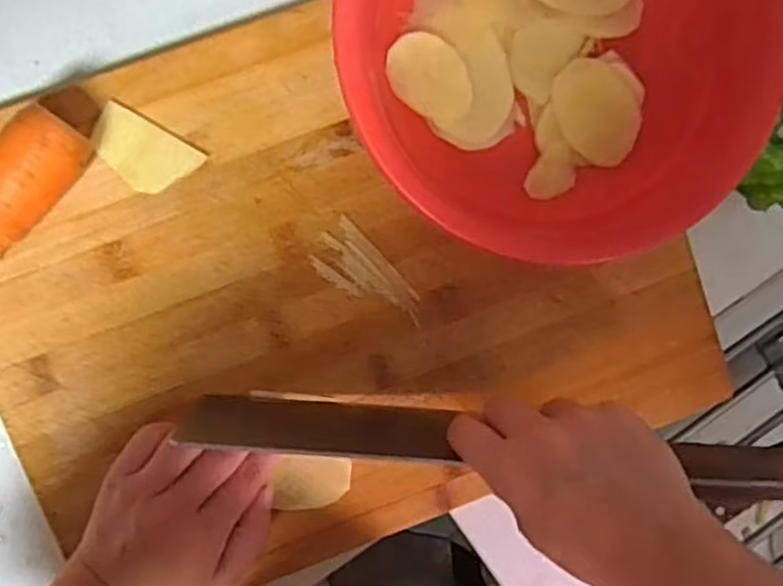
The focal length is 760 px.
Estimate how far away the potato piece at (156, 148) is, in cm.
42.0
